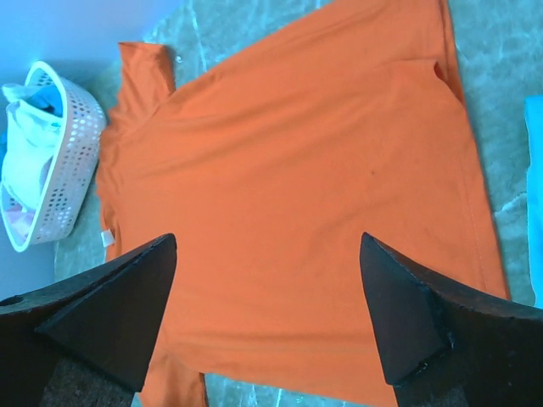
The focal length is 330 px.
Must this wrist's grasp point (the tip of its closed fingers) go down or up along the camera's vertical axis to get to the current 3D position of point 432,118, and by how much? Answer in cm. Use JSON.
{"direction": "up", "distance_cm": 9.2}

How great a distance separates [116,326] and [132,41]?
61.2 cm

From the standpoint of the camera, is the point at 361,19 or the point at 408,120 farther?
the point at 361,19

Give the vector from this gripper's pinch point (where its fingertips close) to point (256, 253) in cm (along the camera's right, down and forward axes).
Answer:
(-2.1, 4.5, 25.5)

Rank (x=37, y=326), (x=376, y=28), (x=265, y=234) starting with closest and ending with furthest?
(x=37, y=326), (x=376, y=28), (x=265, y=234)

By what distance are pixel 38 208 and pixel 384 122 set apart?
2.004 feet

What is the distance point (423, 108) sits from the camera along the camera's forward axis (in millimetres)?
298

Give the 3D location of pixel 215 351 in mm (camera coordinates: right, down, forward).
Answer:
(-84, 198, 438)

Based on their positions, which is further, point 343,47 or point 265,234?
point 265,234

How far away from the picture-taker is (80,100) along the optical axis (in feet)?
1.924

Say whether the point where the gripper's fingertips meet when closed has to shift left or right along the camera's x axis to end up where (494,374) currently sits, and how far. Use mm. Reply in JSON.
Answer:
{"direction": "right", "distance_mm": 44}

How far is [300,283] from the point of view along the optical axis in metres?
0.365

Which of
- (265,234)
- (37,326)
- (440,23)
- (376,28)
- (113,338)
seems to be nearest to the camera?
(37,326)

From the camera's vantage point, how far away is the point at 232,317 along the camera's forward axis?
0.423 meters

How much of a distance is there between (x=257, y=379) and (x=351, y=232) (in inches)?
8.41

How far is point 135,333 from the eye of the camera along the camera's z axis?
0.353 feet

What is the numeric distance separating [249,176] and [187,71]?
0.700 ft

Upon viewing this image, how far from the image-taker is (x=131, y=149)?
587 mm

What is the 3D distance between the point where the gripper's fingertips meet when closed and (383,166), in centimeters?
20.5

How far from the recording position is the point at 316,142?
363 millimetres

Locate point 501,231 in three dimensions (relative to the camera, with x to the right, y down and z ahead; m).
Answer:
(0.175, 0.024, 0.259)

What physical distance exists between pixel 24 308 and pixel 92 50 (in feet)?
2.255

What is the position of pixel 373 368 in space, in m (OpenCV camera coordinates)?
(0.090, 0.158, 0.313)

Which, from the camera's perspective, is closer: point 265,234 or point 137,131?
point 265,234

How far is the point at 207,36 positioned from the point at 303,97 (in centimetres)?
20.7

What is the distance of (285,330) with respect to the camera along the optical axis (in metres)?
0.374

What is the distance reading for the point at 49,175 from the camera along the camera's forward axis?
1.890ft
